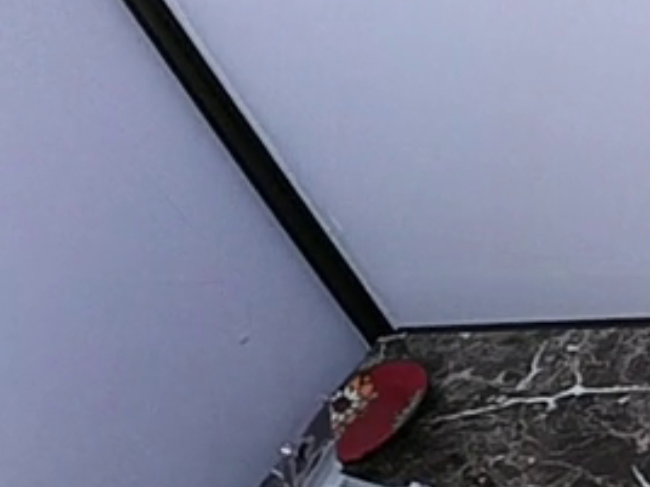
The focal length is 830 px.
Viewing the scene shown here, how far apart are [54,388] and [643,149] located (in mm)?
628

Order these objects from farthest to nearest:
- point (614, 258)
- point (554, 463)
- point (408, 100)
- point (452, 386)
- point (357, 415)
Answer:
1. point (357, 415)
2. point (452, 386)
3. point (408, 100)
4. point (614, 258)
5. point (554, 463)

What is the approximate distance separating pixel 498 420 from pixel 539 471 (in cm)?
9.8

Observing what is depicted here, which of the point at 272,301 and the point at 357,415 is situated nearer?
the point at 357,415

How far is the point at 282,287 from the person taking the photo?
1040 mm

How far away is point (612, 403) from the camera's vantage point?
674mm

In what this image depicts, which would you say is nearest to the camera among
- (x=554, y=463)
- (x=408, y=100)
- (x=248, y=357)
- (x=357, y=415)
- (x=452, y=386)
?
(x=554, y=463)

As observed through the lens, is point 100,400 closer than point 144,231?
Yes

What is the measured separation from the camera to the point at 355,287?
3.494 feet

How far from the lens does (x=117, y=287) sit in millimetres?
910

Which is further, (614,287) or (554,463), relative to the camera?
(614,287)

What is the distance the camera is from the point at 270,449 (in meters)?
1.00

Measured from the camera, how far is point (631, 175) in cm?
68.0

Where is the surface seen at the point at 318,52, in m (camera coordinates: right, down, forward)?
(-0.009, -0.196, 0.844)

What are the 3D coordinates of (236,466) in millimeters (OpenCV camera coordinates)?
(-109, 261, 962)

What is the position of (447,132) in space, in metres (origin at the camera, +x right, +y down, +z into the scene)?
(0.116, -0.109, 0.796)

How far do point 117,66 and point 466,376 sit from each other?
1.734ft

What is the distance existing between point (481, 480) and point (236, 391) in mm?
376

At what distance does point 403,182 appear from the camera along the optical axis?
0.89 metres

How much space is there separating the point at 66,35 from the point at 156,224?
0.24 meters

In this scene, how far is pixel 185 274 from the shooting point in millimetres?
962

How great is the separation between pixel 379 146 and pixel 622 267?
0.28 metres

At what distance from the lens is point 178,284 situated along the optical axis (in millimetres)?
952
